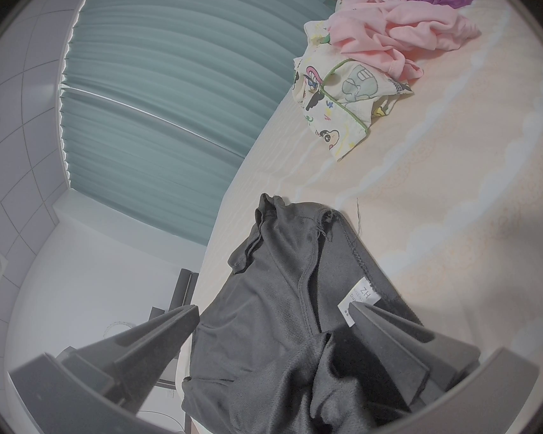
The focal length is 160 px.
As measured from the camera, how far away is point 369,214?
12.0 cm

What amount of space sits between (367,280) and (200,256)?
2.56 meters

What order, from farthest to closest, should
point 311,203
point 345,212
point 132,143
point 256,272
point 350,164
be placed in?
1. point 132,143
2. point 256,272
3. point 311,203
4. point 350,164
5. point 345,212

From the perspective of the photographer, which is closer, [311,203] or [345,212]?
[345,212]

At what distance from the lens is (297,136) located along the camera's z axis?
35.2 centimetres

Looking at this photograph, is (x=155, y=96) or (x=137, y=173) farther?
(x=137, y=173)

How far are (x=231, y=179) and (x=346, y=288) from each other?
1.76 metres

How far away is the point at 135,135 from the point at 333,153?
1.95m

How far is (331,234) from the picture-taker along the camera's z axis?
0.15m

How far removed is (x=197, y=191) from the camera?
1825mm

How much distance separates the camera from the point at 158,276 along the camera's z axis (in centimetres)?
188.3

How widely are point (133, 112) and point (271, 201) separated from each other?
183.3 cm

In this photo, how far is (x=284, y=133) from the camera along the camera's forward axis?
455 mm

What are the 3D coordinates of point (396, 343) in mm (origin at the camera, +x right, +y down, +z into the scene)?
(50, 49, 44)

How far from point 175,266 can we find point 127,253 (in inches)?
27.99

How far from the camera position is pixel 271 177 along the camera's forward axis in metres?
0.39

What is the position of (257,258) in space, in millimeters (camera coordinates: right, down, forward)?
(-22, 66, 256)

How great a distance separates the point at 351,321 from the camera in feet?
0.31

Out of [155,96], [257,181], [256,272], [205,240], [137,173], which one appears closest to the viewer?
[256,272]

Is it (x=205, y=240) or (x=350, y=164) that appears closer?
(x=350, y=164)

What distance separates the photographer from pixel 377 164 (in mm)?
132

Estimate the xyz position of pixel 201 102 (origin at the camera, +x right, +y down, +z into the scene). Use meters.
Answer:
(-0.592, -0.990, 1.185)

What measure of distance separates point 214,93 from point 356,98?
4.790 ft
